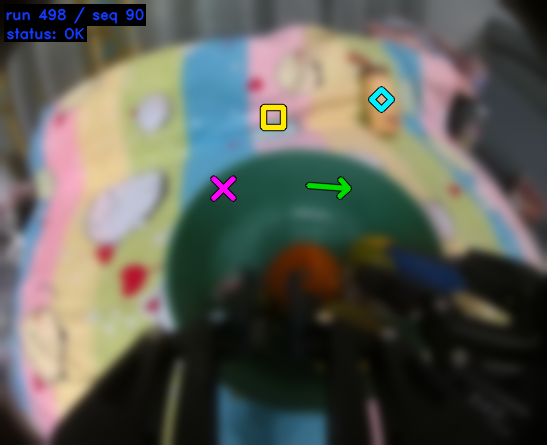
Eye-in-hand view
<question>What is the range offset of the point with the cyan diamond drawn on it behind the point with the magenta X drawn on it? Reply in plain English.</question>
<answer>The depth offset of the point with the cyan diamond drawn on it relative to the point with the magenta X drawn on it is 13.6 cm.</answer>
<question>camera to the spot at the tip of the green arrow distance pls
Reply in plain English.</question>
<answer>In camera coordinates, the spot at the tip of the green arrow has a depth of 19.9 cm.</answer>
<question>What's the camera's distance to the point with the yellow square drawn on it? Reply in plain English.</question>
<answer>From the lens, the point with the yellow square drawn on it is about 35.7 cm away.</answer>
